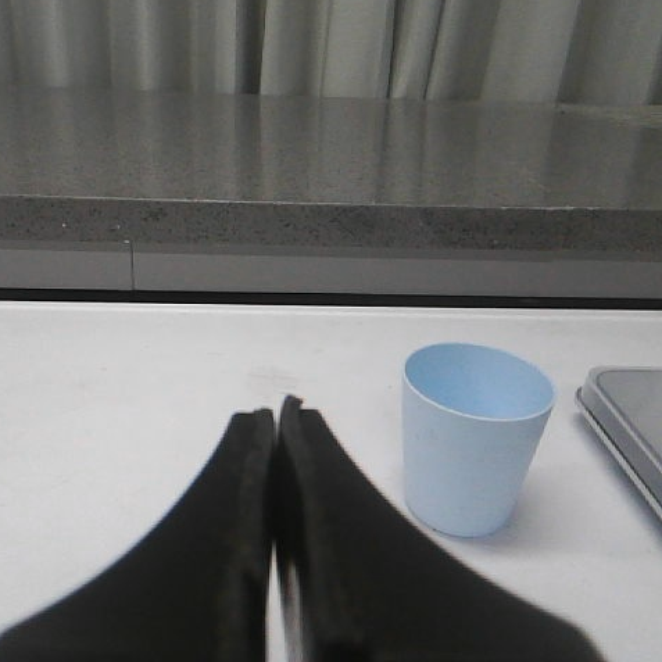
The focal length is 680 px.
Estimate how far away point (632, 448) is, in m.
0.384
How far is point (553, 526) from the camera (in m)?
0.368
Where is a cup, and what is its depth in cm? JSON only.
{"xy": [475, 435], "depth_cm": 32.1}
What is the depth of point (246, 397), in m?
0.470
